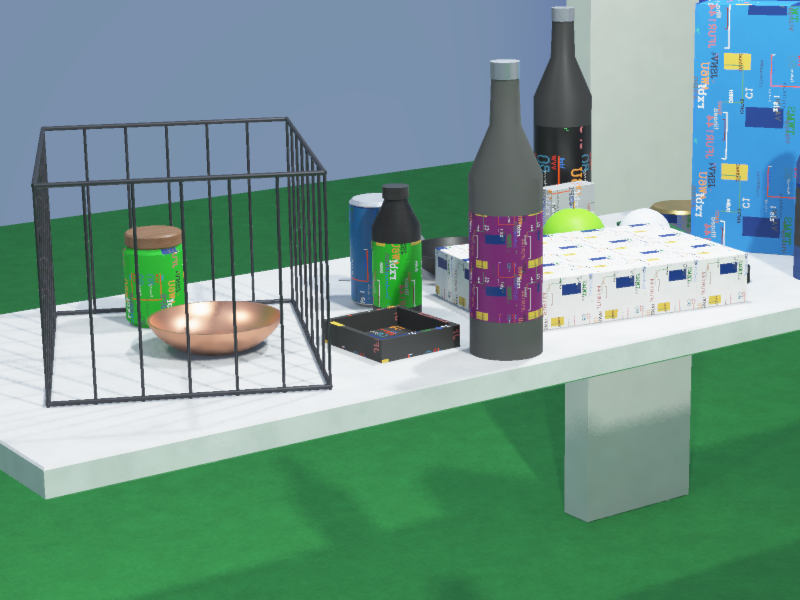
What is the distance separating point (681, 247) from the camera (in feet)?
7.063

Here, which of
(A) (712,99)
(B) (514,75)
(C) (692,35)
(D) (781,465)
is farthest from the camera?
(D) (781,465)

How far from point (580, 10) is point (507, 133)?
160.5cm

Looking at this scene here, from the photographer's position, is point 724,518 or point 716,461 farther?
point 716,461

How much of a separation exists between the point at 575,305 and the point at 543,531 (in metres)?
1.631

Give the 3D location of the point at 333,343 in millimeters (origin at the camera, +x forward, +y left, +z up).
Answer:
(1981, 70, -46)

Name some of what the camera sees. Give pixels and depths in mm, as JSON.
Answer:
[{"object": "jar", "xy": [153, 271], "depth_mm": 2043}]

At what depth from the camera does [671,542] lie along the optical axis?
353.8cm

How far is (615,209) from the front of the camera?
11.568 ft

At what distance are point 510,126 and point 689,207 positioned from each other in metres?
0.673

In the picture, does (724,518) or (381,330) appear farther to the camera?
(724,518)

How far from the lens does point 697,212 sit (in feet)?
7.855

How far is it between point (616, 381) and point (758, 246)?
1261 millimetres

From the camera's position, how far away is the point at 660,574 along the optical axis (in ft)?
11.114

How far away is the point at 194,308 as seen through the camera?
2034mm

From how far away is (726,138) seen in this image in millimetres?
2357

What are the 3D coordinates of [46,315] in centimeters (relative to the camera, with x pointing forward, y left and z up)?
(186.5, 35.1, -1.5)

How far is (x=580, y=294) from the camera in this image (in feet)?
6.681
